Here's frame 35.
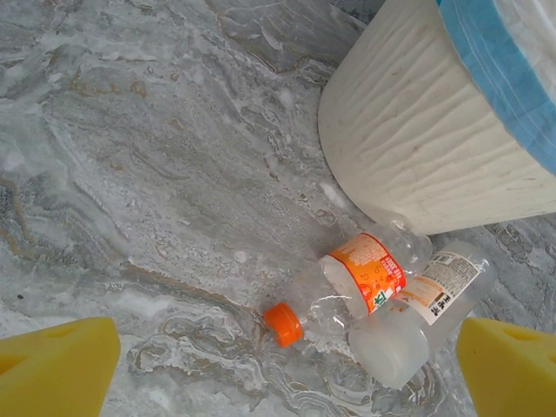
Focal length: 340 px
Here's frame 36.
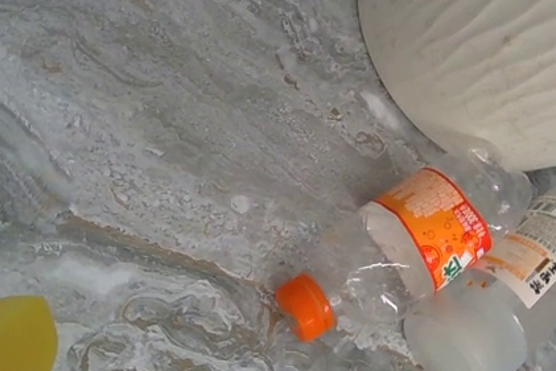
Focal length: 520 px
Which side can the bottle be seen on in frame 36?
Right.
